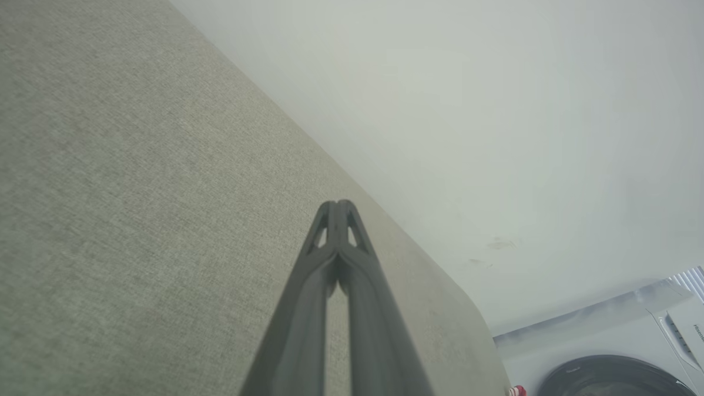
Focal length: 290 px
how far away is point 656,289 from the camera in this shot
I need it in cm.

91.8

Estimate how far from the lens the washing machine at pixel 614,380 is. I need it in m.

0.869

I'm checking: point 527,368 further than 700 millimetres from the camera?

yes

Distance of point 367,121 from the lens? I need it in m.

0.635

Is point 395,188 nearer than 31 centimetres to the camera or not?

no

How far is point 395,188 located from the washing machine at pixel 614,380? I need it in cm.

93.2

